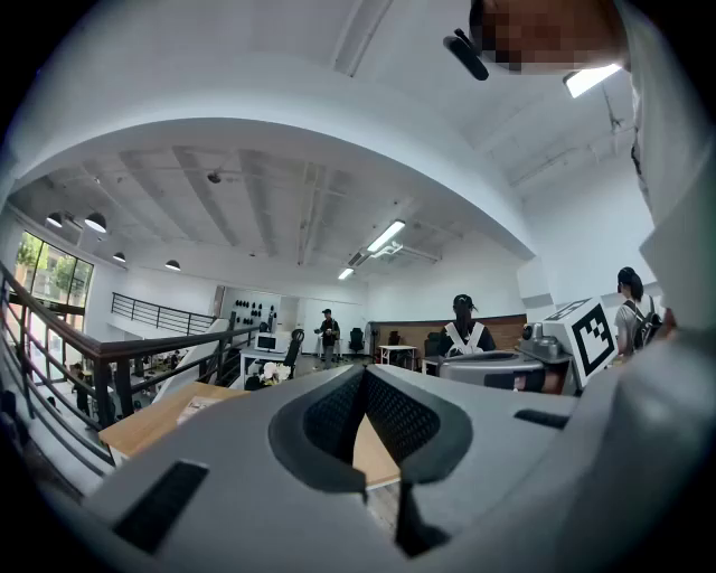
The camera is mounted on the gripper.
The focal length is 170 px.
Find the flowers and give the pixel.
x=273, y=373
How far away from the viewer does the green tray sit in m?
I can't answer that: there isn't a green tray in the photo.
